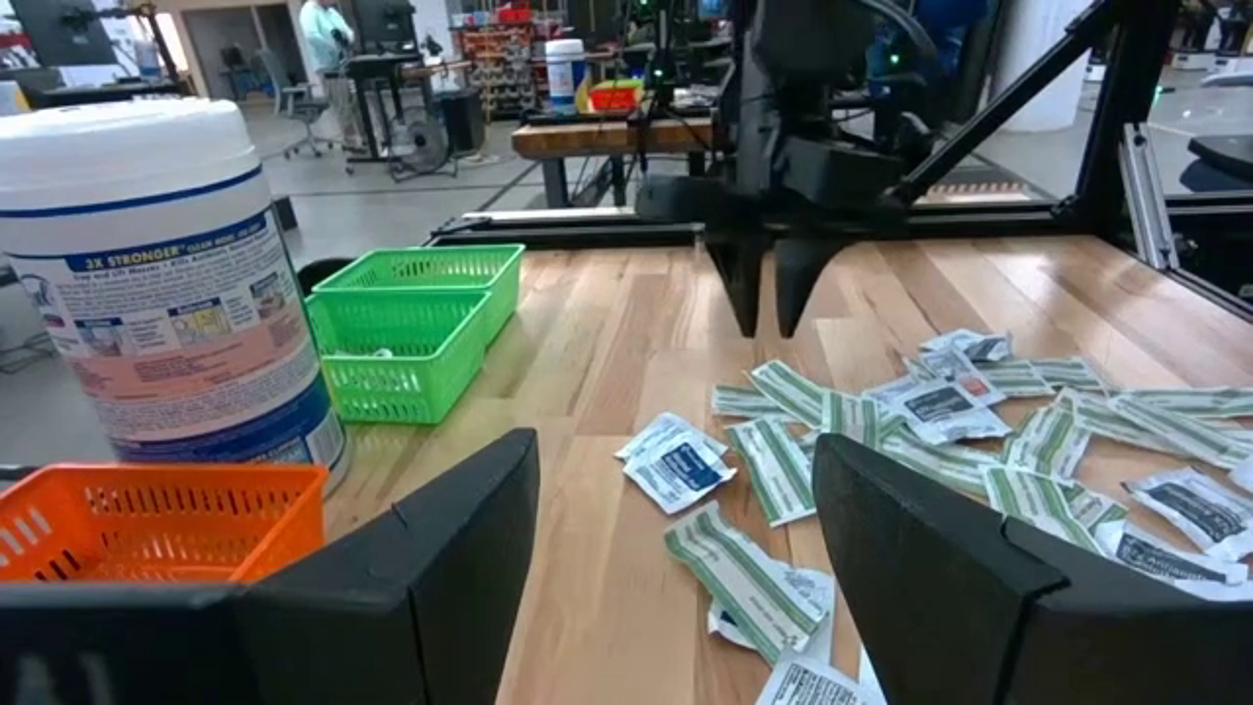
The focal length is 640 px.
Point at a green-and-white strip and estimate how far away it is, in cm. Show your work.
Location: (733, 566)
Edge pixels: (682, 521), (804, 645)
Apparent size = sqrt((804 - 682)**2 + (645 - 521)**2) = 174 px
True size ~ 8.5 cm
Depth = focal length * true size / apparent size = 640 * 8.5 / 174 = 31.3 cm
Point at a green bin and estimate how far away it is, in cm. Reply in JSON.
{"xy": [419, 326], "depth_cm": 52.1}
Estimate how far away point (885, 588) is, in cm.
8.4
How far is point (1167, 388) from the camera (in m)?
0.415
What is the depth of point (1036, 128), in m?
4.593
